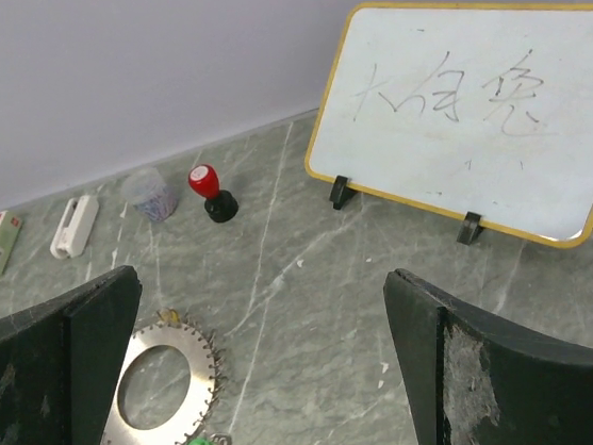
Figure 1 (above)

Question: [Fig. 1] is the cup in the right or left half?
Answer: left

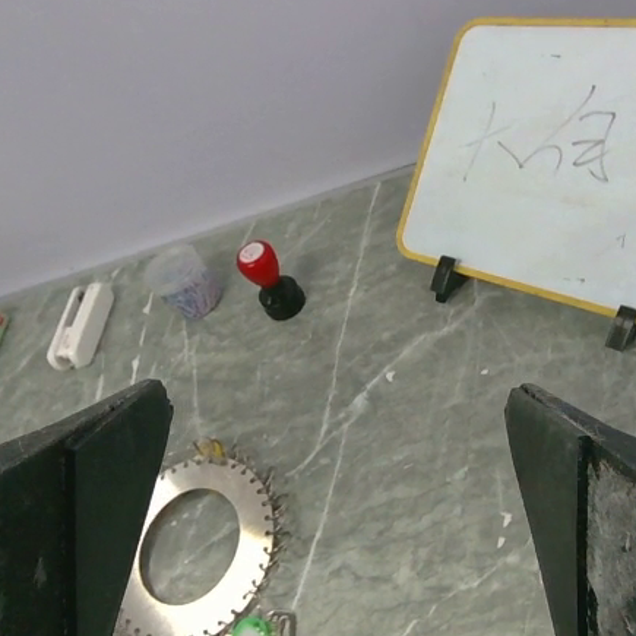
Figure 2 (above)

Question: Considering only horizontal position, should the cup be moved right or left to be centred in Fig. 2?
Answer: right

